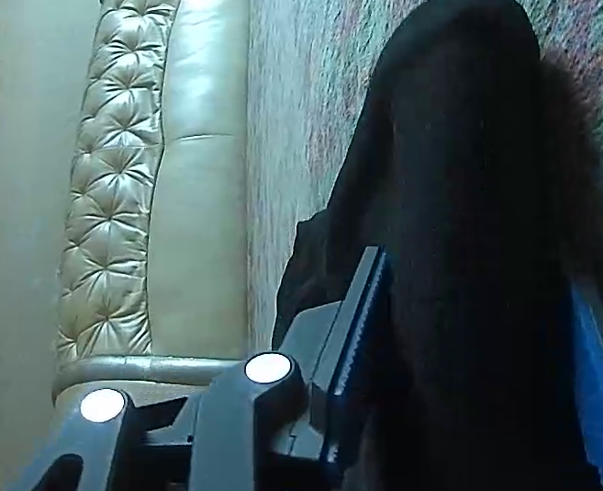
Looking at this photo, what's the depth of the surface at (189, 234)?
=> approximately 5.1 ft
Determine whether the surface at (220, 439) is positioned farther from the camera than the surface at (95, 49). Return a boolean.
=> false
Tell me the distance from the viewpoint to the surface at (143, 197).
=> approximately 5.3 ft
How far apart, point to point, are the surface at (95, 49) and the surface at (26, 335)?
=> approximately 3.2 ft
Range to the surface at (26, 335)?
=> approximately 5.7 ft
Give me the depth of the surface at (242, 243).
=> approximately 5.1 ft
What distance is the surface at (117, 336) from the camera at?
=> approximately 4.9 ft
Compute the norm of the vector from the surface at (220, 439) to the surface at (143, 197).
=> approximately 5.3 ft
